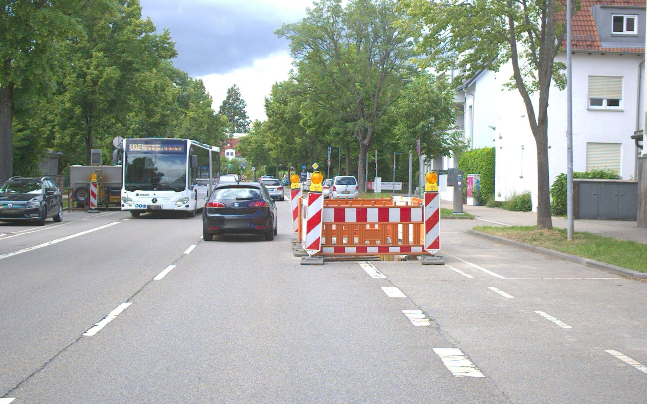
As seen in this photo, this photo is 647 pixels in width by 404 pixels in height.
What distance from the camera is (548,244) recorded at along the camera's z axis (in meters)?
25.0

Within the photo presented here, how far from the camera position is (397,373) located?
9.12m

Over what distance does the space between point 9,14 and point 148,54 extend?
1498 cm

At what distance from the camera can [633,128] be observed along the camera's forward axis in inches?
1837

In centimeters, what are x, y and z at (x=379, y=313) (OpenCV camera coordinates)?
(67, 132, 1321)

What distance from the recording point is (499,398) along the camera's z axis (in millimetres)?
8235

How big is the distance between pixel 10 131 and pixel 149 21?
1625cm

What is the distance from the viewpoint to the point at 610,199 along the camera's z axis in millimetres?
39554

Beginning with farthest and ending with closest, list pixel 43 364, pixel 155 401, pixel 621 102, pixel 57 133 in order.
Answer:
pixel 57 133, pixel 621 102, pixel 43 364, pixel 155 401

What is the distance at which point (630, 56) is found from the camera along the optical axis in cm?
4660

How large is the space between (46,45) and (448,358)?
1443 inches

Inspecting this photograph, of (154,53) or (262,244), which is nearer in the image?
(262,244)

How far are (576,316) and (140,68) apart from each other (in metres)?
50.9

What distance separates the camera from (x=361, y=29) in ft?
259

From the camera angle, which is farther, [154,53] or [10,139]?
[154,53]

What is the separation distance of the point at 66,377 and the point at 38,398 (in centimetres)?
79

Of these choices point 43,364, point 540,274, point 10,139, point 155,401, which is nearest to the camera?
point 155,401

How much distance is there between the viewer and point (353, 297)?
594 inches

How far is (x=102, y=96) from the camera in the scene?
193 ft

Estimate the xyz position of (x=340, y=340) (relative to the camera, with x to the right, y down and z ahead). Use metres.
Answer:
(0.18, 1.36, 11.06)

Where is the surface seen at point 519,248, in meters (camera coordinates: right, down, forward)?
(4.43, 1.13, 25.83)

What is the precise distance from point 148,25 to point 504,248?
123ft

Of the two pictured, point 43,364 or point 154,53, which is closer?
point 43,364
